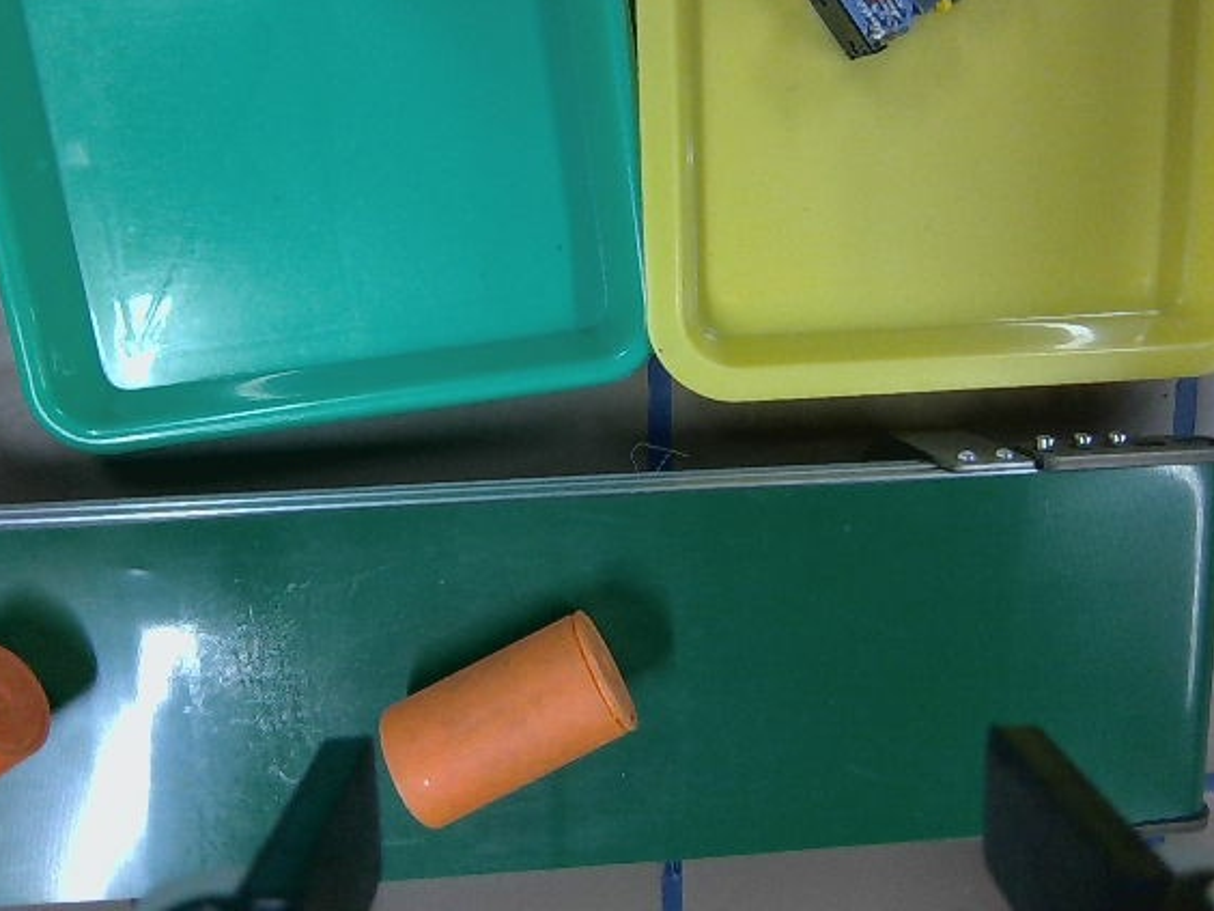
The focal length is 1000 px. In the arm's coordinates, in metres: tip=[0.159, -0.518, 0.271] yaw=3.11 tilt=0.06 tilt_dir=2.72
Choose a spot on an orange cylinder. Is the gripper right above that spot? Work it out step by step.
Orange cylinder: pixel (545, 701)
Where the gripper would land: (603, 488)
Error right in the picture ≈ -0.023 m
Error up in the picture ≈ -0.070 m
Picture right, in the arm's axes = (cos(yaw), sin(yaw)) = (cos(3.11), sin(3.11)) = (-1.000, 0.032)
Picture up, in the arm's axes = (-sin(yaw), cos(yaw)) = (-0.032, -1.000)
Move = error right × picture right + error up × picture up = -0.023 × (-1.000, 0.032) + (-0.070) × (-0.032, -1.000) = (0.025, 0.069) m
New position = tip + move = (0.159, -0.518) + (0.025, 0.069) = (0.184, -0.449) m
Length of the move = √(0.025² + 0.069²) = 0.073 m
Lined up (within 0.02 m)? 0.073 ≥ 0.02, so no
